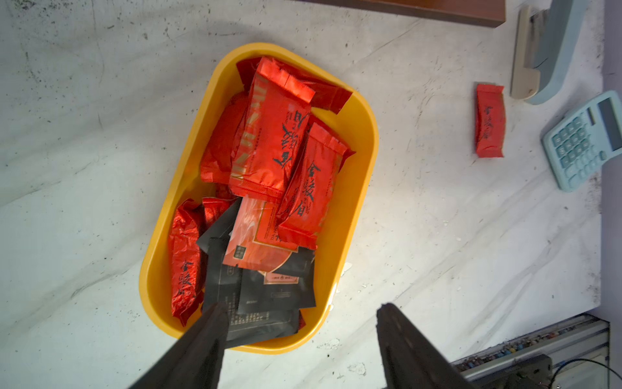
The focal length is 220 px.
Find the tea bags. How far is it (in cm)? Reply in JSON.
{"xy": [279, 141], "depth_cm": 18.7}
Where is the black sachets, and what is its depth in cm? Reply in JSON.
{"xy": [269, 295], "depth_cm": 19.6}
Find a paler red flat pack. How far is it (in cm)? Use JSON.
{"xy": [256, 235], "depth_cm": 18.9}
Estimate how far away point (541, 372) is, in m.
0.40
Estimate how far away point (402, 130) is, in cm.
30.8
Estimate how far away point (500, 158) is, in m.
0.37
